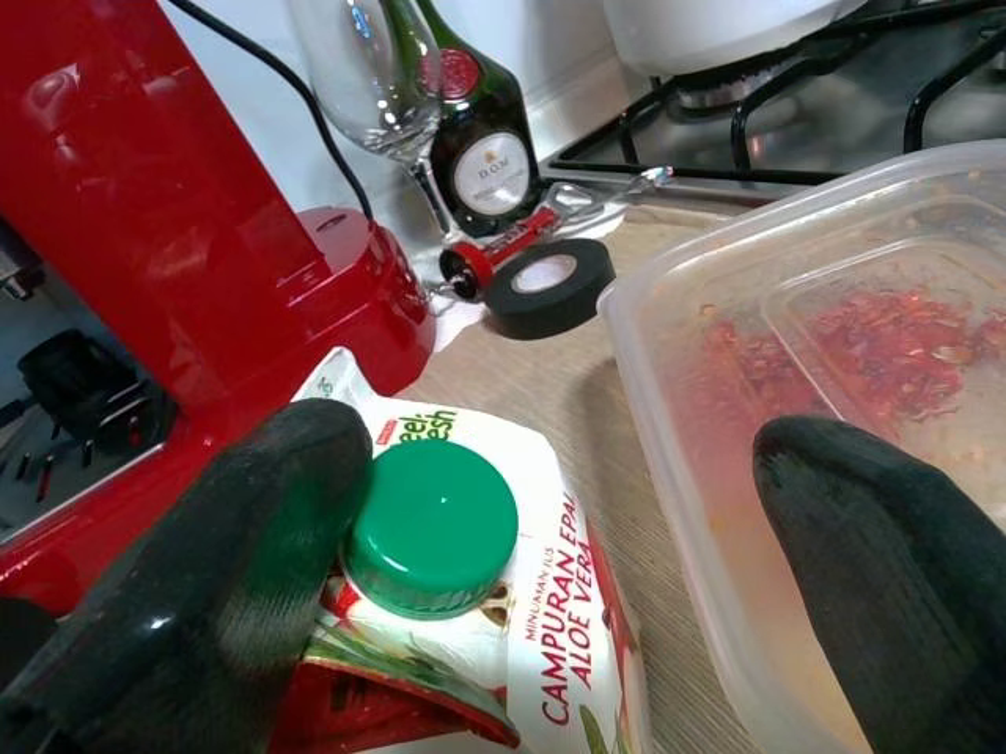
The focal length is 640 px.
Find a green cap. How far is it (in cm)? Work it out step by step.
Location: (428, 525)
Endpoints: (407, 616), (463, 446)
Size in the image = √((463 - 407)² + (616 - 446)²) = 179 px
True size ≈ 3.0 cm
Depth = focal length · true size / size in the image = 640 · 3.0 / 179 = 10.7 cm
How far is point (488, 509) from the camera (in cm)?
10.7
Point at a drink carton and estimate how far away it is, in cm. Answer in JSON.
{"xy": [550, 630], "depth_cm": 11.0}
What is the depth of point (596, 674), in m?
0.112
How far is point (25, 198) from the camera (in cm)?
24.6
